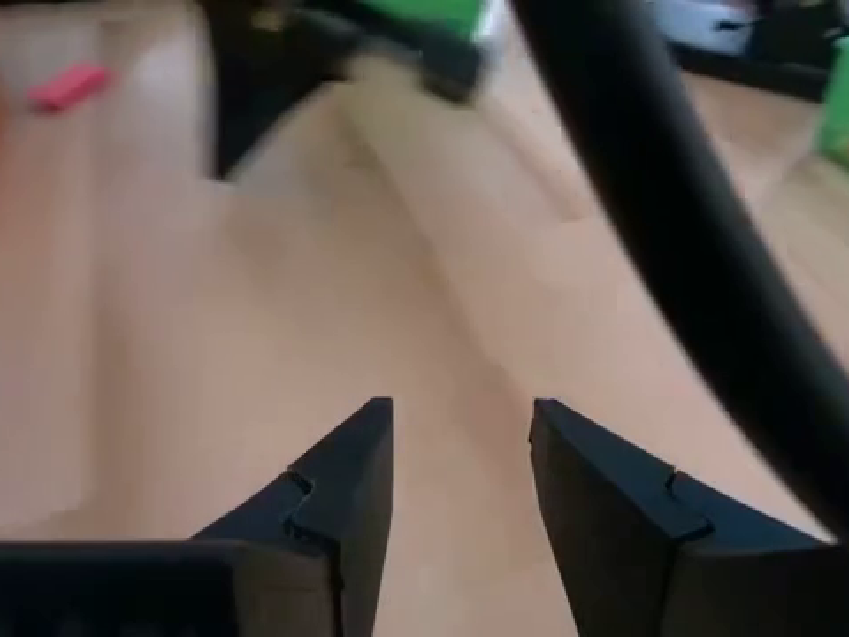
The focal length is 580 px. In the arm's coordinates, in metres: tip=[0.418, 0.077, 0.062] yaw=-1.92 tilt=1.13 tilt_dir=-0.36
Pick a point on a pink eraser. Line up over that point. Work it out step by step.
Pink eraser: pixel (84, 78)
Spot straight below the gripper: (445, 571)
Offset right in the image ~ -0.205 m
Offset up in the image ~ 0.277 m
Image right, in the arm's axes = (cos(yaw), sin(yaw)) = (cos(-1.92), sin(-1.92)) = (-0.342, -0.940)
Image up, in the arm's axes = (-sin(yaw), cos(yaw)) = (0.940, -0.342)
Move = offset right * image right + offset up * image up = -0.205 * (-0.342, -0.940) + 0.277 * (0.940, -0.342) = (0.330, 0.098) m
Goal = tip + move = (0.418, 0.077) + (0.330, 0.098) = (0.748, 0.175) m
Distance to move = sqrt(0.330**2 + 0.098**2) = 0.344 m
Lined up already (within 0.02 m)? 0.344 >= 0.02, so no
